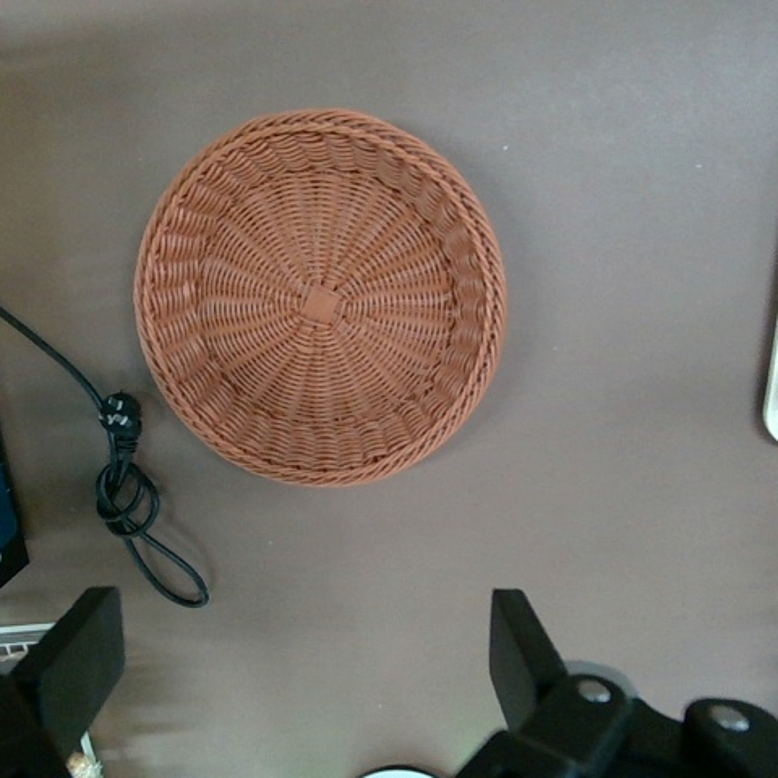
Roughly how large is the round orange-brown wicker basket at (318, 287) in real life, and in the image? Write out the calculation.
Real size ~ 28.8 cm
Edges: (320, 111), (320, 483)
Apparent size = 483 - 111 = 372 px
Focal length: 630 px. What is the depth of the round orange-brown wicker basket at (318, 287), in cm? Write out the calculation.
Distance from the camera = focal length * real size / apparent size = 630 * 28.8 / 372 = 48.8 cm
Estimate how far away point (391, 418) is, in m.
0.54
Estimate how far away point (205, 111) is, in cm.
50.9
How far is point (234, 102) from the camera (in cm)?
50.6
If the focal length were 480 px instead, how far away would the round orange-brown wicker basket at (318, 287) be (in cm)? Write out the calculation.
Distance from the camera = focal length * real size / apparent size = 480 * 28.8 / 372 = 37.2 cm
